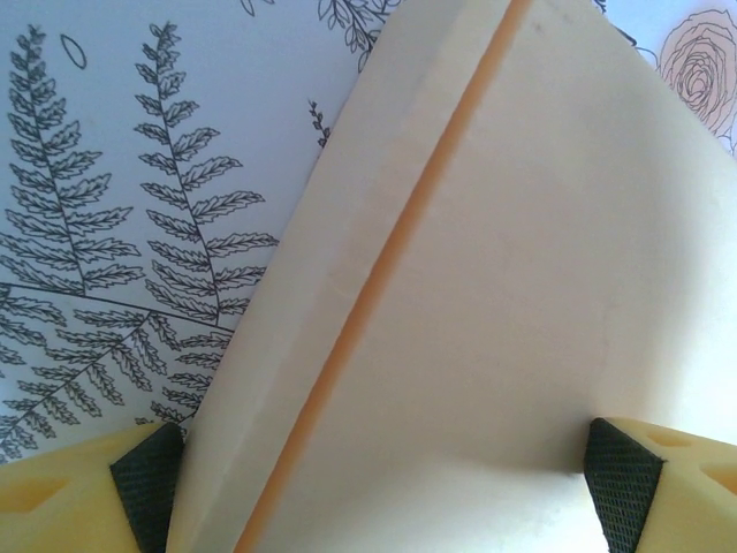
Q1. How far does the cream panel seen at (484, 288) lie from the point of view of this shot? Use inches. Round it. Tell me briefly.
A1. Estimated at 3 inches.

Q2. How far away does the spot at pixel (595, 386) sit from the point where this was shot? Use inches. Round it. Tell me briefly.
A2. The camera is 4 inches from the spot at pixel (595, 386).

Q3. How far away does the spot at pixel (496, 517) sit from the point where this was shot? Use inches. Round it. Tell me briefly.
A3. Roughly 4 inches from the viewpoint.

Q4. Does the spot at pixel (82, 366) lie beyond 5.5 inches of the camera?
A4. no

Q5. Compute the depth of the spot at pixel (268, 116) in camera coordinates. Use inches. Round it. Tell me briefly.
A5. The spot at pixel (268, 116) sits about 3 inches away.

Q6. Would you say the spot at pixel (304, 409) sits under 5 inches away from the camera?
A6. yes

